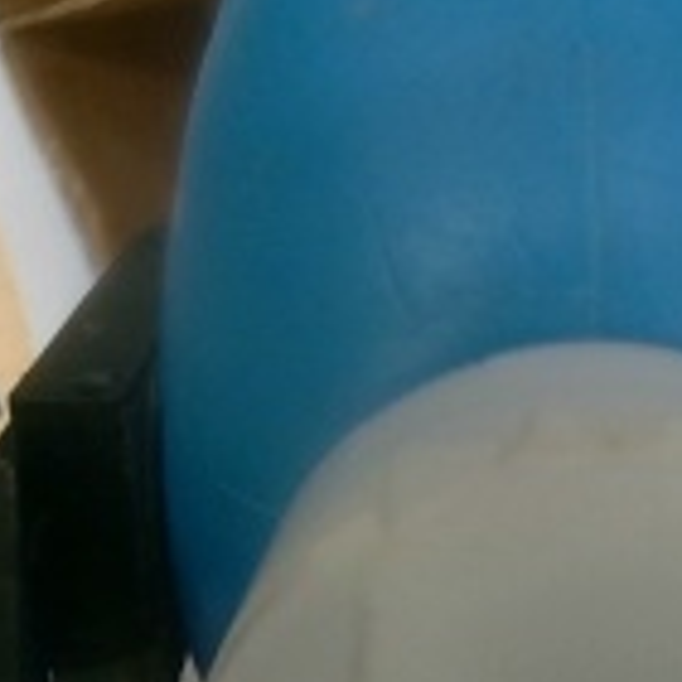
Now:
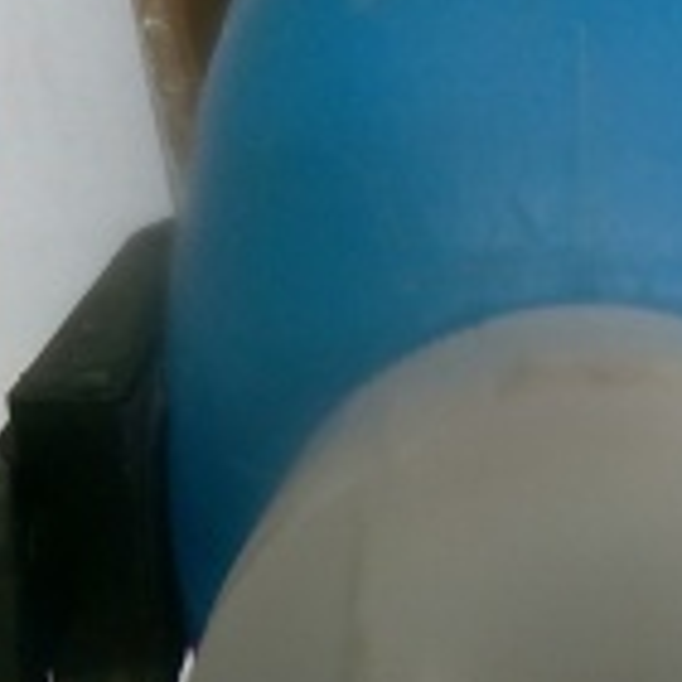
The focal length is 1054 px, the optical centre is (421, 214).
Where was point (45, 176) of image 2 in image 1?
[52, 213]
